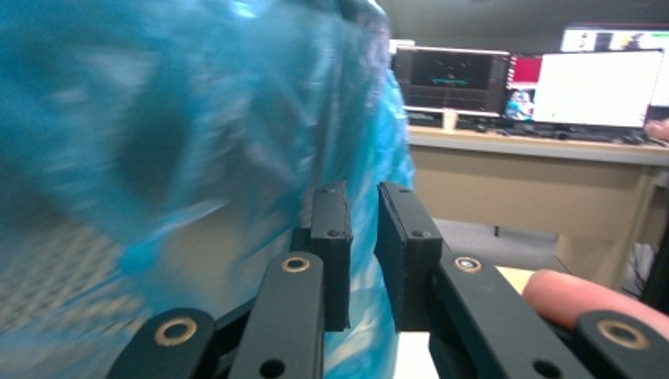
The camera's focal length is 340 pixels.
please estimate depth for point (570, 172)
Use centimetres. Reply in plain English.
The estimated depth of point (570, 172) from the camera is 146 cm.
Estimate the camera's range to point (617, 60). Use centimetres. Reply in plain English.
The distance from the camera to point (617, 60) is 157 cm.
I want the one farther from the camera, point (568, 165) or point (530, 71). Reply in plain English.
Between point (568, 165) and point (530, 71), the one lying at greater depth is point (530, 71).
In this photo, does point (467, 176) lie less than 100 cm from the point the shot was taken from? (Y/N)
N.
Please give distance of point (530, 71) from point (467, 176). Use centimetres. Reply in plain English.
The distance of point (530, 71) from point (467, 176) is about 72 cm.
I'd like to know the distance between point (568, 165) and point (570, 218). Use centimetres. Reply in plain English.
The Euclidean distance from point (568, 165) to point (570, 218) measures 25 cm.
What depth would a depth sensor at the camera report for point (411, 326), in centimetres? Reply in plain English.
The camera sees point (411, 326) at a depth of 9 cm.
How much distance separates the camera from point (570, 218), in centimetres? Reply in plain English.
The distance between the lens and point (570, 218) is 151 cm.
